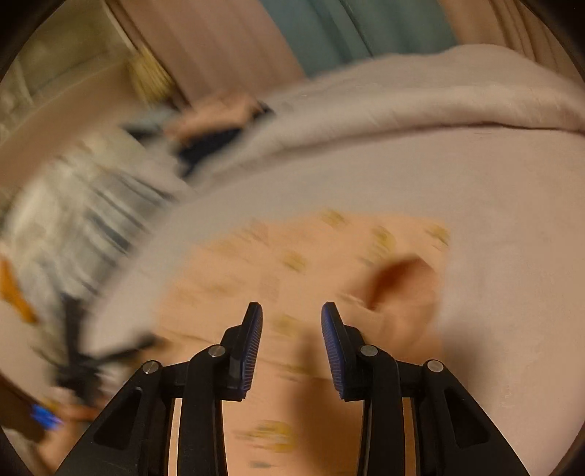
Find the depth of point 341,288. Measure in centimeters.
17.2

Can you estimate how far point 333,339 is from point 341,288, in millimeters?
88

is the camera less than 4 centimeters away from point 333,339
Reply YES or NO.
NO

